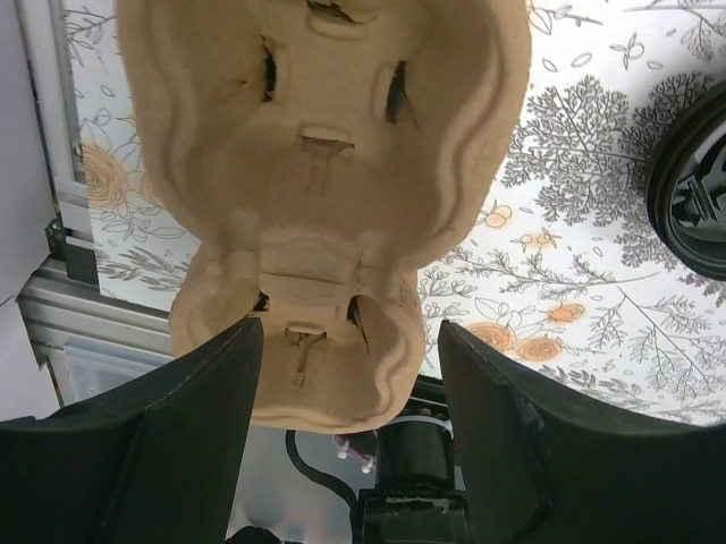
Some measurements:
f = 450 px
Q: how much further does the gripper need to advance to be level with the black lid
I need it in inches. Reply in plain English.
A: About 3 in.
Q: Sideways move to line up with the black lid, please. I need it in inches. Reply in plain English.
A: Probably 6 in right.
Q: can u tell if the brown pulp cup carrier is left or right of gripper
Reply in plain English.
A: left
